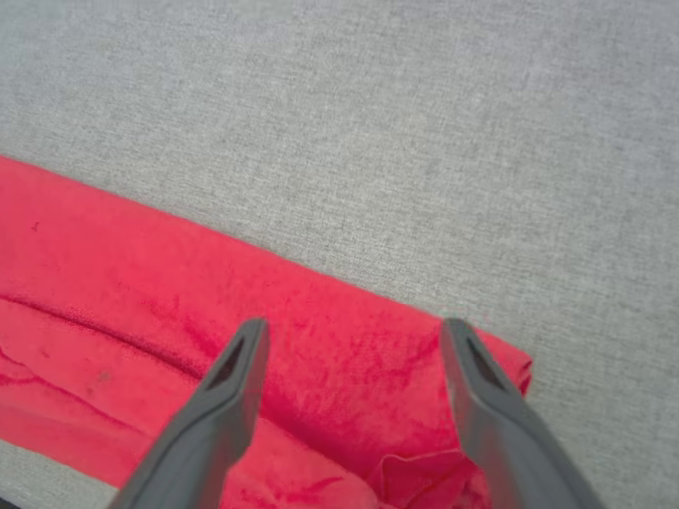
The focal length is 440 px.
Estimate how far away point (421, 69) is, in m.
0.212
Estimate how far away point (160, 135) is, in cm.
22.2
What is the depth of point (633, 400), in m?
0.167
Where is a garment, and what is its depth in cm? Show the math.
Pixel: (93, 283)
Opposite edges: (79, 470), (188, 221)
Size in pixels = sqrt((188 - 79)^2 + (470 - 221)^2) = 272 px
Actual size ≈ 12.4 cm
Distance = focal length * actual size / size in pixels = 440 * 12.4 / 272 = 20.1 cm
